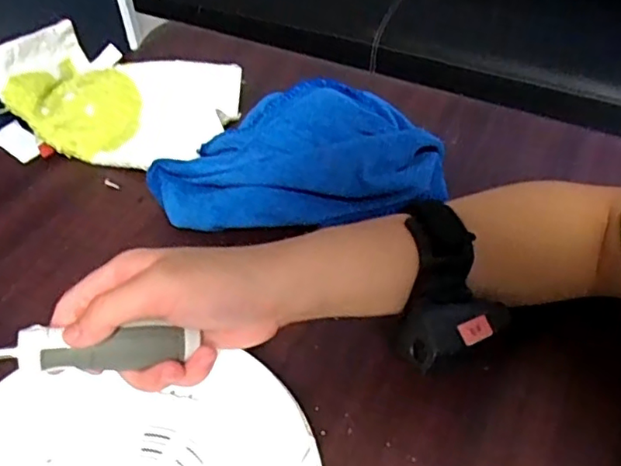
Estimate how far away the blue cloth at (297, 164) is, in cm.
48.7
